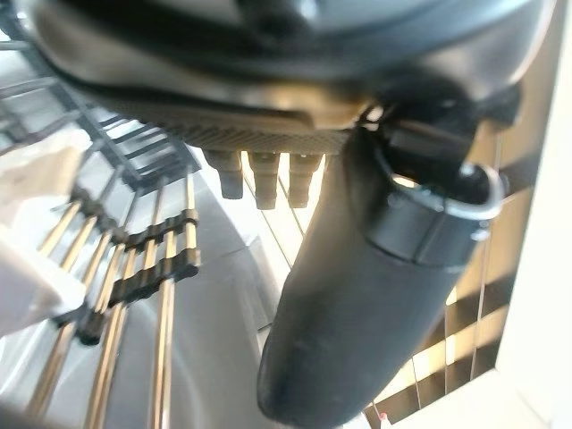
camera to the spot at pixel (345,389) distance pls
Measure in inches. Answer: It's about 3 inches away.
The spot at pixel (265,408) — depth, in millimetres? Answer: About 96 millimetres.
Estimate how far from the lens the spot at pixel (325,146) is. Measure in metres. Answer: Depth: 0.07 metres.
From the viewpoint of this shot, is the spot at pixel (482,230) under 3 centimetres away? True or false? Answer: false
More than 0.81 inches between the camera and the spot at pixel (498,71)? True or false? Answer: true
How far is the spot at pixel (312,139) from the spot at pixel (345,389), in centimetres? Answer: Roughly 7 centimetres in a straight line.
